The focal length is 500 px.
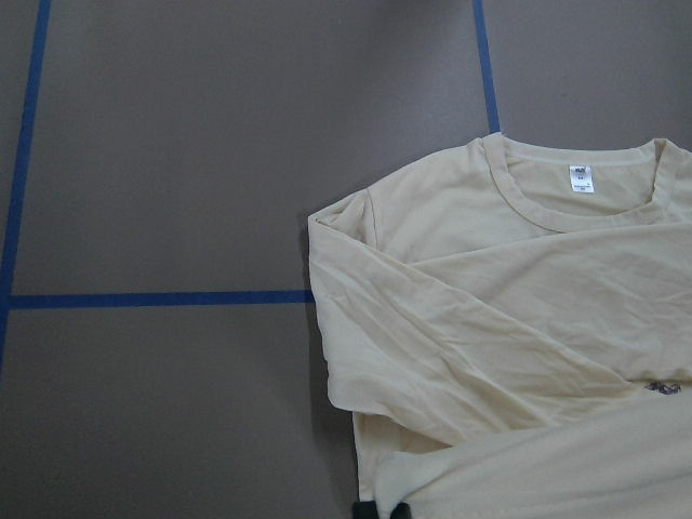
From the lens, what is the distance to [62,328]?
1.214 feet

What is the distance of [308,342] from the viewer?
0.388 meters

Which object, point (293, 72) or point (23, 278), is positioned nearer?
point (23, 278)

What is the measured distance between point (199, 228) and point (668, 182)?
0.418 meters

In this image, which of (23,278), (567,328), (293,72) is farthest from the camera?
(293,72)

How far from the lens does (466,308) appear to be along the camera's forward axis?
15.72 inches

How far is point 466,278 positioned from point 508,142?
137 mm

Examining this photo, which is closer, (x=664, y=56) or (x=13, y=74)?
(x=13, y=74)

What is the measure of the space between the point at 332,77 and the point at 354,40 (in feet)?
0.149

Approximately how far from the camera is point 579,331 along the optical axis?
409 mm

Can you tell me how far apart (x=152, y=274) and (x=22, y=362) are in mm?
109

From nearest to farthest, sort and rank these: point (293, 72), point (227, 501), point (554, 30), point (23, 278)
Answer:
point (227, 501) < point (23, 278) < point (293, 72) < point (554, 30)

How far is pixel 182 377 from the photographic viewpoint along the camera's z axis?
370 millimetres

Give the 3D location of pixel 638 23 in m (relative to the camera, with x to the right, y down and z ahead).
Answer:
(0.297, -0.243, 0.508)

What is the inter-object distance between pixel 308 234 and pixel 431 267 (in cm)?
10.4

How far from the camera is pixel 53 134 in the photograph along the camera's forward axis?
1.335ft

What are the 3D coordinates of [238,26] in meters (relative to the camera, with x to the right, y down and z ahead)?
(-0.098, -0.214, 0.455)

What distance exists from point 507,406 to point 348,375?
0.126 meters

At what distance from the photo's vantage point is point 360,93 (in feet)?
1.479

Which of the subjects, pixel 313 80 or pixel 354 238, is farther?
pixel 313 80

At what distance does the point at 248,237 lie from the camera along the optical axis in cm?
40.4

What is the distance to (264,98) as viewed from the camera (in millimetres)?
438

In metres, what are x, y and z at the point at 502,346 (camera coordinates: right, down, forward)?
(0.122, 0.066, 0.394)
